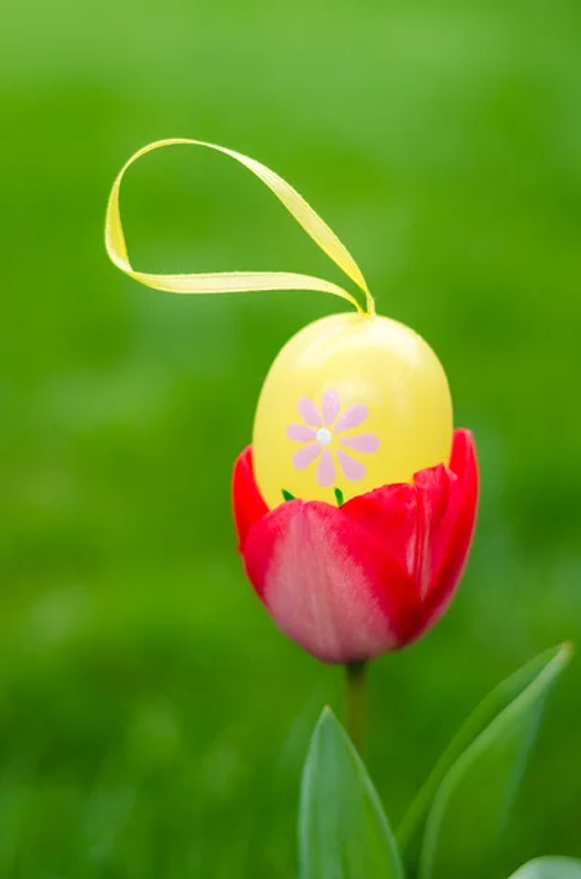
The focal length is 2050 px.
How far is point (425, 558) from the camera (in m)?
0.437
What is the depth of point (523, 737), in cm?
42.7
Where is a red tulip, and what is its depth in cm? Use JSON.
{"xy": [362, 557], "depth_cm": 42.5}
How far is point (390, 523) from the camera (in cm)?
42.9
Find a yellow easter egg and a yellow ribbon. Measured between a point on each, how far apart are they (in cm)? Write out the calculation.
Yellow easter egg: at (350, 410), depth ≈ 43.8 cm
Yellow ribbon: at (240, 276), depth ≈ 44.0 cm
Offset in the image plane ≈ 3.7 cm
Depth offset = 44.0 − 43.8 = 0.2 cm
Straight-line distance = √(offset in the image plane² + depth offset²) = √(3.7² + 0.2²) = 3.7 cm
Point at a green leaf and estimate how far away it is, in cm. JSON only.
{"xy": [488, 774], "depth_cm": 42.6}
